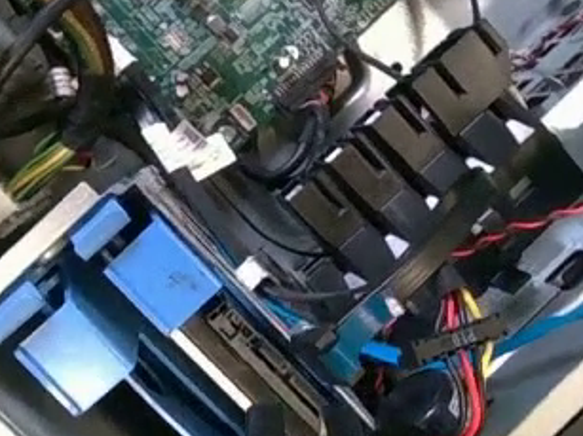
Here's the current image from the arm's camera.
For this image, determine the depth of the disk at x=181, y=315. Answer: 205 mm.
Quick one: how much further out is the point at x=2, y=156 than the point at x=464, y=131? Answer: 46 mm.
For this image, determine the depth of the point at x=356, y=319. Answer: 181 mm.
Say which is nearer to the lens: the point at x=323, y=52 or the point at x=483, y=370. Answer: The point at x=483, y=370.
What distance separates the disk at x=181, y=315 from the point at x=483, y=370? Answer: 80 mm.
